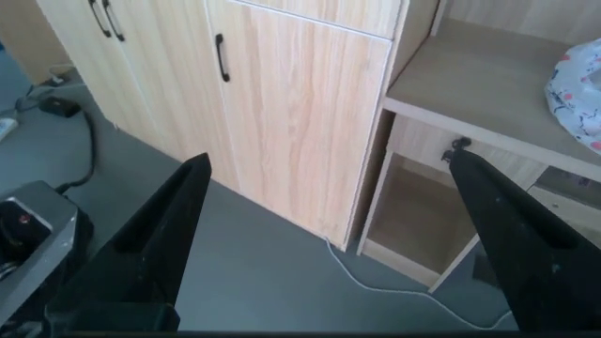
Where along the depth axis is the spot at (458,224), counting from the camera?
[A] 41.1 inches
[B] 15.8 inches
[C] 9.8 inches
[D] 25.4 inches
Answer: A
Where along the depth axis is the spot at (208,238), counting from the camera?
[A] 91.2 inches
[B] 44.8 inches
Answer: B
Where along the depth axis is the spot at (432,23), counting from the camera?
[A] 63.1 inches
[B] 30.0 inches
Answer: B
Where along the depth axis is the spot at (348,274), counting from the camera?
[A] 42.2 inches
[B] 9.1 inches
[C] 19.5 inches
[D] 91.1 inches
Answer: A
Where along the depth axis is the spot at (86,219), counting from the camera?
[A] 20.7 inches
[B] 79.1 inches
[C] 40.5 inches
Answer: C
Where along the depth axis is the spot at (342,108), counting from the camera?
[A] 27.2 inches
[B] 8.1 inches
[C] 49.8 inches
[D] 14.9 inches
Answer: A
